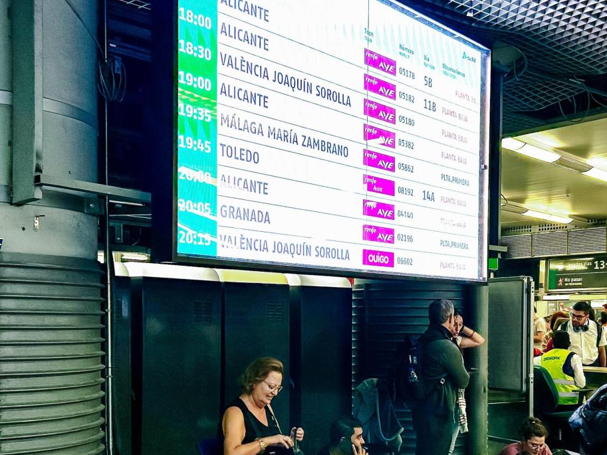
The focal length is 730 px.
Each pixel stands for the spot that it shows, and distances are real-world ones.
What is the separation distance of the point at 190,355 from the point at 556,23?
3169 millimetres

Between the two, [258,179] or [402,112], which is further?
[402,112]

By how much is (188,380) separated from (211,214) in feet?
6.46

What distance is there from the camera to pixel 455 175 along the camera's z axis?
441 centimetres

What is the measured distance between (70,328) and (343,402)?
3.14 m

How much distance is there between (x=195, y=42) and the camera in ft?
9.99

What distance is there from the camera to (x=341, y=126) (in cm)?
366

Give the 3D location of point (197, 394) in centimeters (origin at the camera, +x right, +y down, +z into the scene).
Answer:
(-67, 107, 477)

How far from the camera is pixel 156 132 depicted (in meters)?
3.02

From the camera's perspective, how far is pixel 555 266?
1977 centimetres

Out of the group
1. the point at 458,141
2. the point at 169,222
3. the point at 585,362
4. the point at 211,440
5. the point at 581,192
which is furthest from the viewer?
the point at 581,192

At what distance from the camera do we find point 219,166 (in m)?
3.13

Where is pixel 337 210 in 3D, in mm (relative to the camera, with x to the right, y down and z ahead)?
(171, -85, 3622)

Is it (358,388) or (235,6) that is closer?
(235,6)

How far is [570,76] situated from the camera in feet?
18.2

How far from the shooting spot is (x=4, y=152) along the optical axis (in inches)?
111

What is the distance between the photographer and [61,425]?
2.87m

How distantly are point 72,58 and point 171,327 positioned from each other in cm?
213

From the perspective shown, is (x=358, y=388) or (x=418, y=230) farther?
(x=358, y=388)

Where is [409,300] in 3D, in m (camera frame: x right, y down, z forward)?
(0.78, 0.54, 5.32)

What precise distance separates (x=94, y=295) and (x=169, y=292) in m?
1.58

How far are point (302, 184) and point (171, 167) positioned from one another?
720 mm

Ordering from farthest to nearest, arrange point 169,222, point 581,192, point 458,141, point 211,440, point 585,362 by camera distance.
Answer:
point 581,192 → point 585,362 → point 458,141 → point 211,440 → point 169,222
